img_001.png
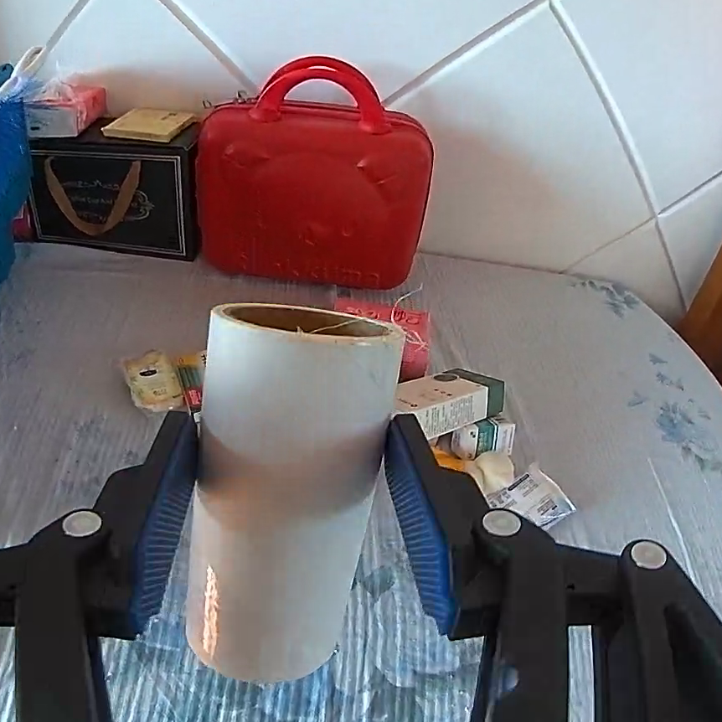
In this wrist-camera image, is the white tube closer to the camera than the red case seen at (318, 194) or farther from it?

Closer.

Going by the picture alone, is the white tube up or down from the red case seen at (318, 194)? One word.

Down.

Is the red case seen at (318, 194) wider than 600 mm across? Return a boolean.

False

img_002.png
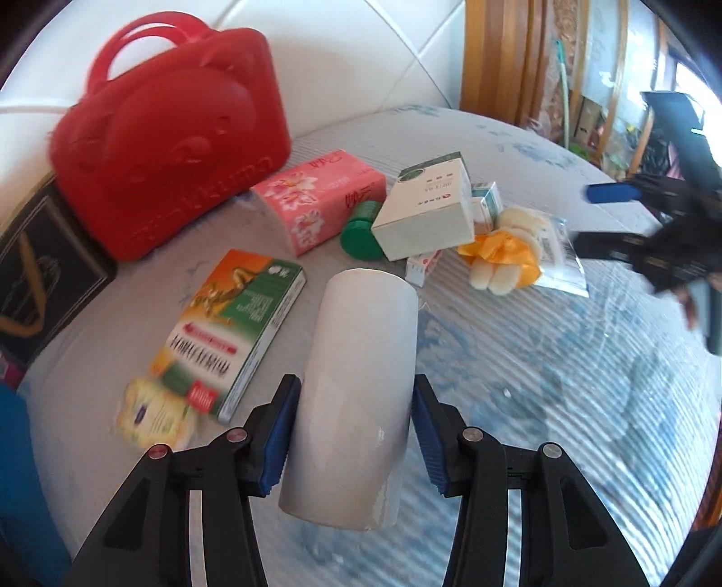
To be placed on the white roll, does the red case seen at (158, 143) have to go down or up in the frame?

Down.

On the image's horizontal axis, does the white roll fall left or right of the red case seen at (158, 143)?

Right.

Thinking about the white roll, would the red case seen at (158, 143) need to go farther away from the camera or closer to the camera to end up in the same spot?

Closer.

